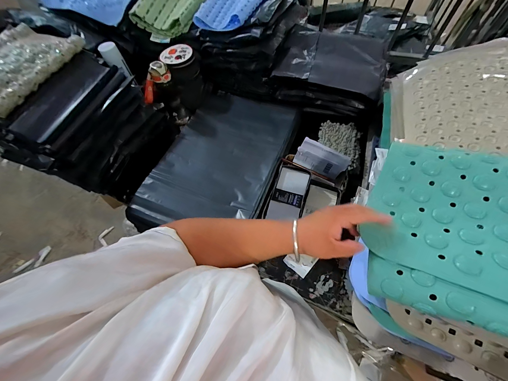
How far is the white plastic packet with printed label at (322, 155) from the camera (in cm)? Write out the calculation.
Edges: (297, 148), (345, 170)
Real size: about 17.4 cm
Size in pixels = sqrt((345 - 297)^2 + (170 - 148)^2) = 53 px
Focal length: about 220 px
Depth = focal length * real size / size in pixels = 220 * 17.4 / 53 = 72.2 cm
